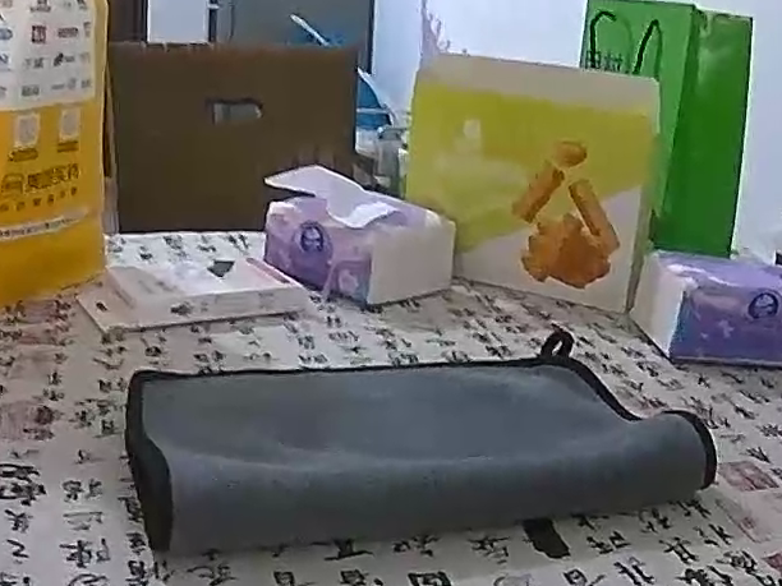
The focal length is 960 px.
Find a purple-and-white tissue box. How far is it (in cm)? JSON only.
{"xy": [364, 247], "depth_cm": 71.9}
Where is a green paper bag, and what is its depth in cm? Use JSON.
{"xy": [699, 56], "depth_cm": 73.0}
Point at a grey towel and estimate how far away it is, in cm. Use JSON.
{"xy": [244, 460], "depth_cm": 43.8}
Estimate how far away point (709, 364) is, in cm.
66.1
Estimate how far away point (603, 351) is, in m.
0.672
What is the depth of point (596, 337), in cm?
70.4
